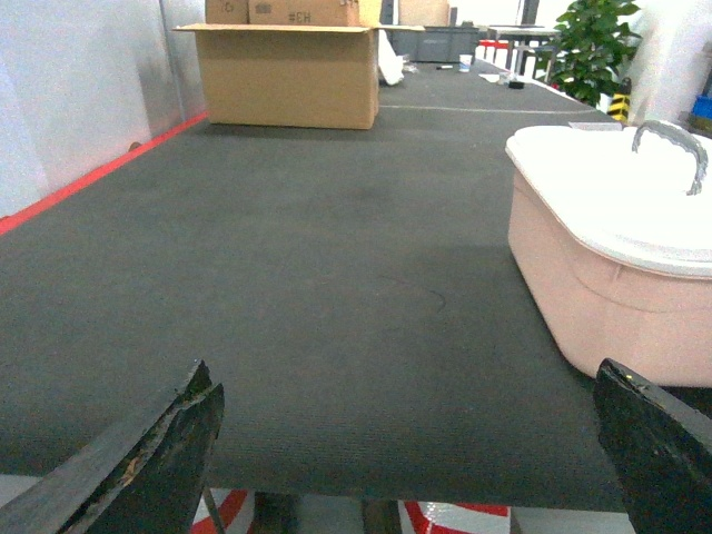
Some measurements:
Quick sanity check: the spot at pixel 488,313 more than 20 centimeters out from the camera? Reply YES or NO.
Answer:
YES
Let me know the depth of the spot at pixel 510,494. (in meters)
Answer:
Roughly 0.346 meters
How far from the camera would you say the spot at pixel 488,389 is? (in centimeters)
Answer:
Roughly 39.5 centimeters
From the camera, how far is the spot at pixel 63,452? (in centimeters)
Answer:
Roughly 35.5 centimeters
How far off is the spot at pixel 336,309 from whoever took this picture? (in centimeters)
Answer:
Roughly 49.4 centimeters
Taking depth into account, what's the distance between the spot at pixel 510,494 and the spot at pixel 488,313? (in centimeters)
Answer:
Roughly 19.7 centimeters
